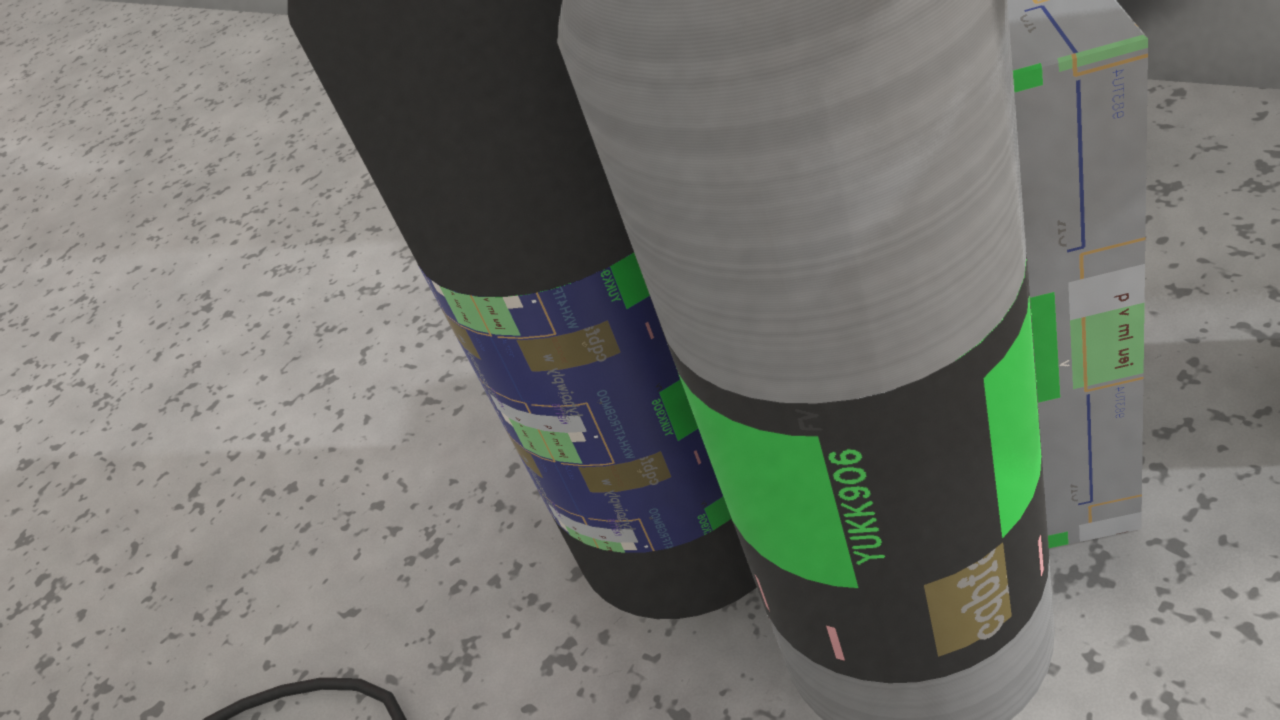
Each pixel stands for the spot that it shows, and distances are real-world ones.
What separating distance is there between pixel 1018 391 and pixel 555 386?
129mm

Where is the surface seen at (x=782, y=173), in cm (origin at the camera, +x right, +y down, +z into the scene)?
(2.6, -3.4, 20.3)

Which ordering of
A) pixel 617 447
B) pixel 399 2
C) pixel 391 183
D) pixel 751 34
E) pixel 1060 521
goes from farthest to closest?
1. pixel 1060 521
2. pixel 617 447
3. pixel 391 183
4. pixel 399 2
5. pixel 751 34

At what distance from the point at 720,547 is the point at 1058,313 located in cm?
13.6

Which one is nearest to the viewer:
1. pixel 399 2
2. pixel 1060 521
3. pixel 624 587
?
pixel 399 2

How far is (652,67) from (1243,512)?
27.8 centimetres

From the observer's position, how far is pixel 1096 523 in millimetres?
371

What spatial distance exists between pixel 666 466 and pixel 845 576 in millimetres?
81

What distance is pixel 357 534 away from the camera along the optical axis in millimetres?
479

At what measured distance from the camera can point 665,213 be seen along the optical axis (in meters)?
0.222

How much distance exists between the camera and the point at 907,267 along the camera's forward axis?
0.721 ft

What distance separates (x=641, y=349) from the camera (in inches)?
12.59

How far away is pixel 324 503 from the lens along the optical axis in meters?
0.499

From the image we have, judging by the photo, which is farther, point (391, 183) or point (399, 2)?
point (391, 183)

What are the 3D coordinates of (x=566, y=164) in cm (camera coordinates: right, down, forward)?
(-1.8, -4.8, 27.8)

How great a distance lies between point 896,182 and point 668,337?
76mm

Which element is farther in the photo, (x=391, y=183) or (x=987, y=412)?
(x=391, y=183)

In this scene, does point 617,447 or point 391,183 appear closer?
point 391,183

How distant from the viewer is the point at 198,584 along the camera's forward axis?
48.5 centimetres

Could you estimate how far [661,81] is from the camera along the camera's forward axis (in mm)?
198

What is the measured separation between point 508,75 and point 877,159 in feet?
0.320

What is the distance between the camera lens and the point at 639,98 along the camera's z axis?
202 millimetres

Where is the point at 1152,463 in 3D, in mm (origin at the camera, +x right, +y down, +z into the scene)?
(178, 36, 392)
